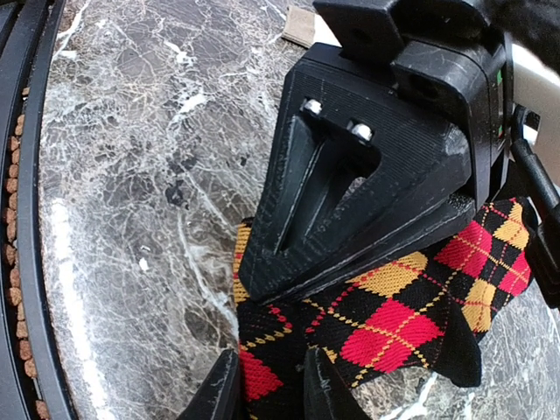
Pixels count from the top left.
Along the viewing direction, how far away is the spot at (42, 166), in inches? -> 4.2 inches, roughly.
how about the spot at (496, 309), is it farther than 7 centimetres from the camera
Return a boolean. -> True
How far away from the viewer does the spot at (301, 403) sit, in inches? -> Roughly 3.2 inches.
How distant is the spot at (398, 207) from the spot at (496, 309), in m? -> Just about 0.156 metres.
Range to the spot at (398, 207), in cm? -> The spot at (398, 207) sits about 6.7 centimetres away.
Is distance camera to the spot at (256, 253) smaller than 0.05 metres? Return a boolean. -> False
